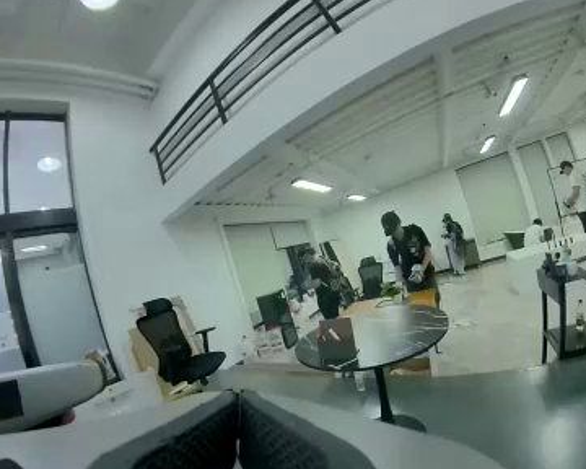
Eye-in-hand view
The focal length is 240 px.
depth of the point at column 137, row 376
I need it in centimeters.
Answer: It's 220.1 cm away.
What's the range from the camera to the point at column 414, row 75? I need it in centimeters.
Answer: It's roughly 254.9 cm from the lens.
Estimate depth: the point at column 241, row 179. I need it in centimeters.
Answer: Around 398.0 cm.
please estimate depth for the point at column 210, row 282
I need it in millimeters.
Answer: 4182 mm.
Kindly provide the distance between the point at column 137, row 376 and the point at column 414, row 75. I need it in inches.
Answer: About 184.4 in apart.
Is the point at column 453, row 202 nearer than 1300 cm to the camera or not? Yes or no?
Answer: Yes
